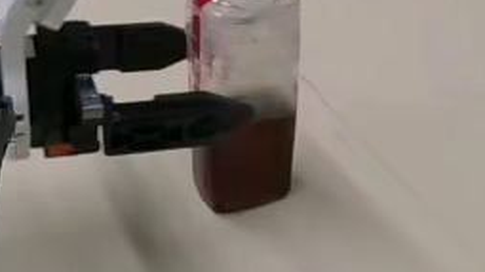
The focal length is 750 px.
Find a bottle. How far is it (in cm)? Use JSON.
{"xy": [244, 16], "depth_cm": 34.5}
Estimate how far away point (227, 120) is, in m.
0.337
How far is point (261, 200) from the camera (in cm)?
41.6
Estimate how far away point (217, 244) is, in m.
0.395
